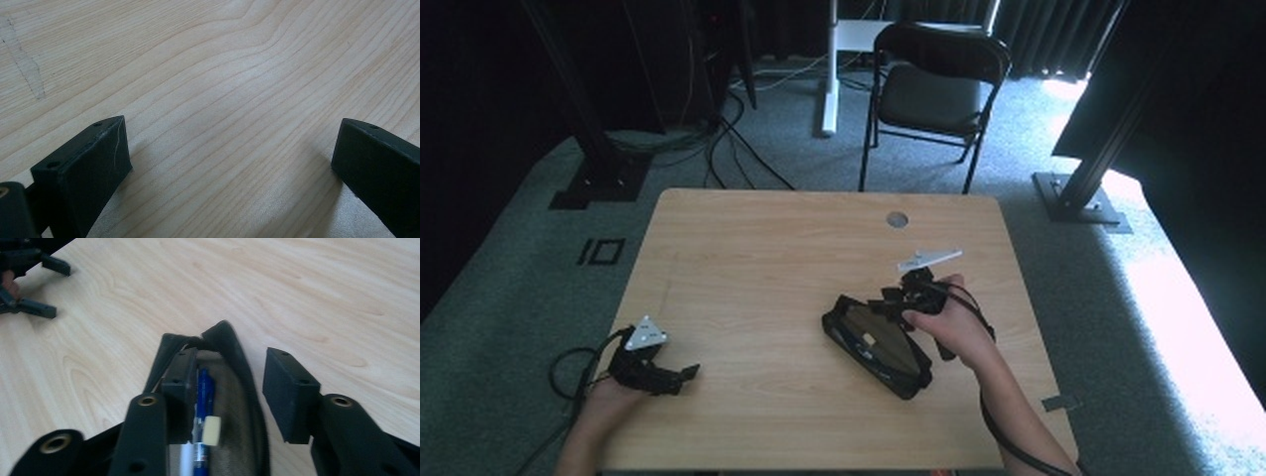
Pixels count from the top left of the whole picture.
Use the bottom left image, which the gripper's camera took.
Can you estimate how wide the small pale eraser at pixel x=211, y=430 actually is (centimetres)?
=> 1.4 cm
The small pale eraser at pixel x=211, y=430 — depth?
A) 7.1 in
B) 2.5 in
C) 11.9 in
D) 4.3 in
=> A
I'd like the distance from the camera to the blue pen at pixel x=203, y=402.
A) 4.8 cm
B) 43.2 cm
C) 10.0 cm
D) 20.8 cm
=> D
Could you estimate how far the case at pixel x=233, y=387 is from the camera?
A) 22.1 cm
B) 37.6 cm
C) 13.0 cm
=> A
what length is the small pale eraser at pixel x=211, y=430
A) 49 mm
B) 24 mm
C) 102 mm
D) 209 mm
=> B
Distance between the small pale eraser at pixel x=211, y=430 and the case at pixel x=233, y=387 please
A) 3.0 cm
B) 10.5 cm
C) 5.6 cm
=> C
